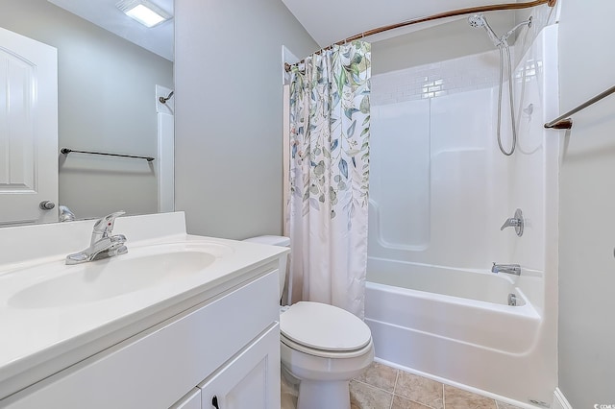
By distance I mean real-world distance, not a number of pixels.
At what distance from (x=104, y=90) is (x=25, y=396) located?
35.0 inches

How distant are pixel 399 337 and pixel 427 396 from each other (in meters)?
0.28

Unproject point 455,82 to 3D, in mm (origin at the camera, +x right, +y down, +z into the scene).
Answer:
(1153, -951, 2004)

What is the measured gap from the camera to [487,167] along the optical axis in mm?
1912

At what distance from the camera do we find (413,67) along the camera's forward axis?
214 cm

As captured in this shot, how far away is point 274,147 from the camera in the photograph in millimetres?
1642

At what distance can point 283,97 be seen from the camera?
66.9 inches

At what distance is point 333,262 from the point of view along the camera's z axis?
151 cm

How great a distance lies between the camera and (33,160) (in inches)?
28.4

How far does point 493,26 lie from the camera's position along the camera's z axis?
74.0 inches

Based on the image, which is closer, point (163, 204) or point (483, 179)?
point (163, 204)

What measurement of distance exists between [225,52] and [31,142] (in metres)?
0.88

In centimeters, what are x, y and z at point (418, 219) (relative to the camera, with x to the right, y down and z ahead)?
(92, 12, 213)

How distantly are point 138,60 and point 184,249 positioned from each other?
727 millimetres

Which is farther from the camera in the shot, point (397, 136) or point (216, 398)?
point (397, 136)

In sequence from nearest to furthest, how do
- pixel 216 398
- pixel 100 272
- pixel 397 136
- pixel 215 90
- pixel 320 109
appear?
pixel 216 398
pixel 100 272
pixel 215 90
pixel 320 109
pixel 397 136

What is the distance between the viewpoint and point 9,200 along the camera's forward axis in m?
0.68

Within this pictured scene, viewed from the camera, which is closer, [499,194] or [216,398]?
[216,398]

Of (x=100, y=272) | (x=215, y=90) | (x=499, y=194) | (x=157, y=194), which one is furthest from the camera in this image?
(x=499, y=194)

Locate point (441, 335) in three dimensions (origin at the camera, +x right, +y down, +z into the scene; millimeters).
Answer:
(709, 693, 1364)

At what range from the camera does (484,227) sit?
191cm

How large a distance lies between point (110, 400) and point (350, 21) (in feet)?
7.68

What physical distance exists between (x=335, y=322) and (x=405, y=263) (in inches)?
47.0
